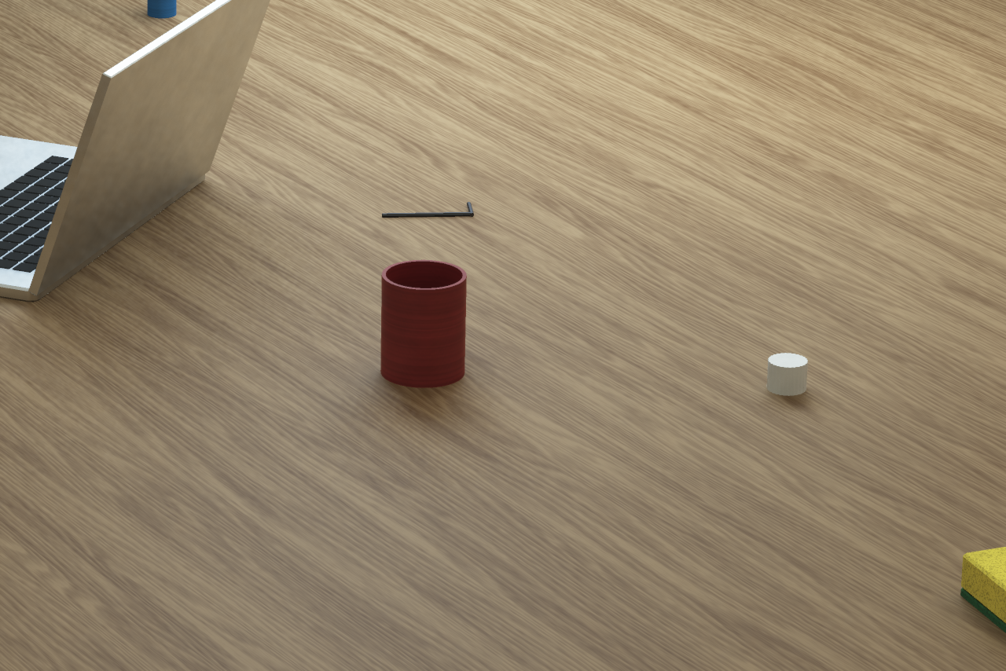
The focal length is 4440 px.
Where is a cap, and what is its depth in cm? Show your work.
Pixel: (787, 374)
Endpoints: (786, 394), (788, 354)
Size in the image = √((788 − 786)² + (394 − 354)²) = 40 px
Physical size ≈ 3.2 cm
Distance = focal length × physical size / size in the image = 4440 × 3.2 / 40 = 355.2 cm
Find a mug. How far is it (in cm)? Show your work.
Pixel: (423, 324)
Endpoints: (422, 387), (424, 260)
Size in the image = √((424 − 422)² + (387 − 260)²) = 127 px
Physical size ≈ 10.3 cm
Distance = focal length × physical size / size in the image = 4440 × 10.3 / 127 = 360.1 cm
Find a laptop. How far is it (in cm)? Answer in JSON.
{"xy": [123, 150], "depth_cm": 357.0}
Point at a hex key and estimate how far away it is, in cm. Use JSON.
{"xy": [431, 214], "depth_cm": 375.3}
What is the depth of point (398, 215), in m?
3.750
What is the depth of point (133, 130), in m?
3.567
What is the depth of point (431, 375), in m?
3.393
